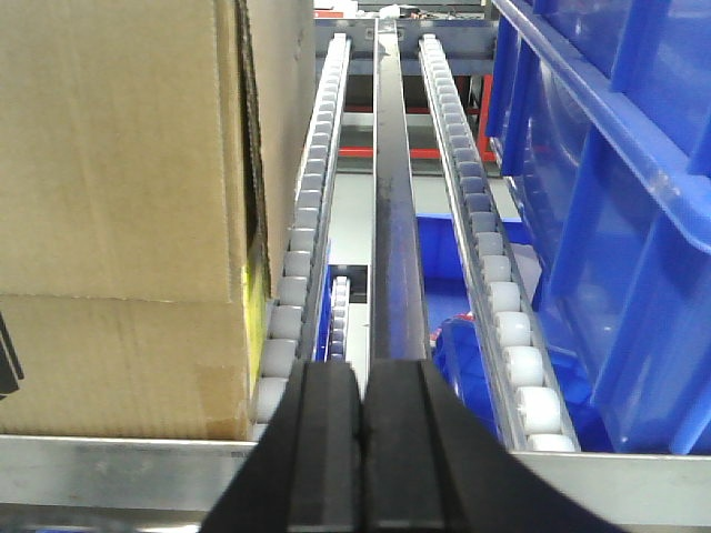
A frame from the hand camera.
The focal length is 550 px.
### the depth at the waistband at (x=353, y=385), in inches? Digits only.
not visible

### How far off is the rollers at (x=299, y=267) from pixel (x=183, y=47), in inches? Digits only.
10.5

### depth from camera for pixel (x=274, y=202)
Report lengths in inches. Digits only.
11.6

